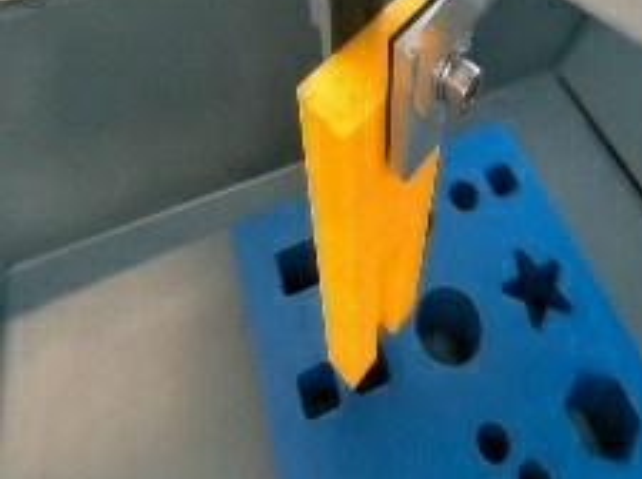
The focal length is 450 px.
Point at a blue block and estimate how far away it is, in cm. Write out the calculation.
Position in the image: (515, 426)
Endpoints: (275, 450), (618, 316)
Apparent size = √((618 - 275)² + (450 - 316)²) = 368 px
Actual size ≈ 22.6 cm
Distance from the camera = focal length · actual size / apparent size = 450 · 22.6 / 368 = 27.6 cm
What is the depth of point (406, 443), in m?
0.254
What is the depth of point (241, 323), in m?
0.342
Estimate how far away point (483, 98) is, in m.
0.452
